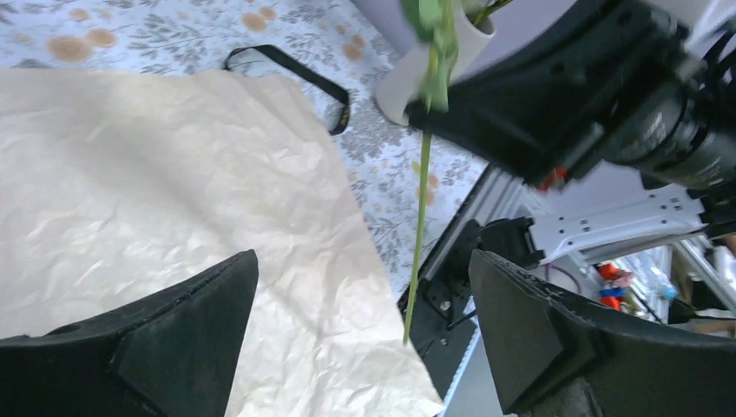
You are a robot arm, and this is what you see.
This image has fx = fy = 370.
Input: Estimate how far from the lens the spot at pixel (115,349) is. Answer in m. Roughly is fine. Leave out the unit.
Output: 0.06
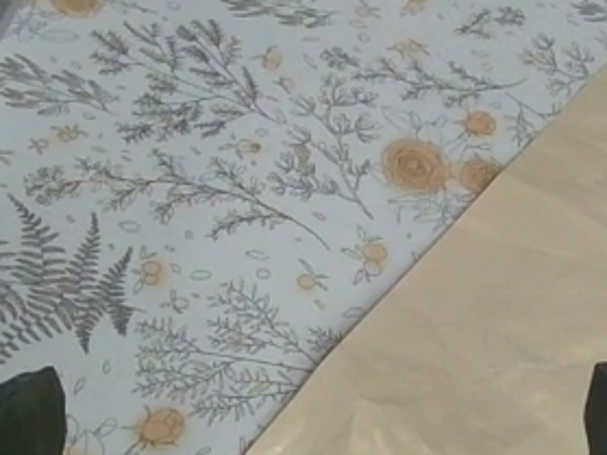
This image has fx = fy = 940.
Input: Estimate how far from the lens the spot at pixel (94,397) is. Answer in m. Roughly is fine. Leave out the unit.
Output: 0.43
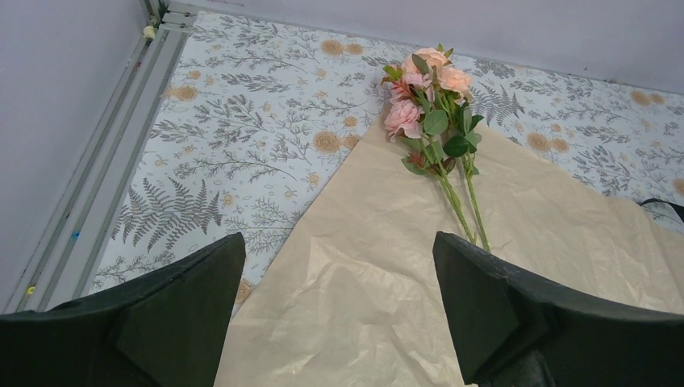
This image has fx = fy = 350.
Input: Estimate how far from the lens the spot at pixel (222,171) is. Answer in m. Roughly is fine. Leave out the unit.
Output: 0.46
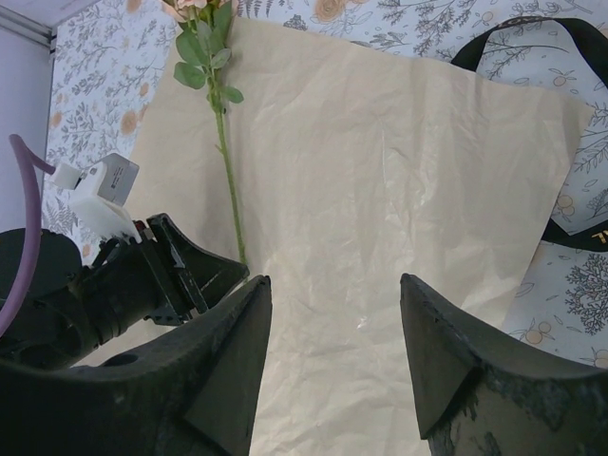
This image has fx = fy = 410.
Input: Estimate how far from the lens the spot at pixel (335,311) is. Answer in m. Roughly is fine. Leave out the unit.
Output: 0.40
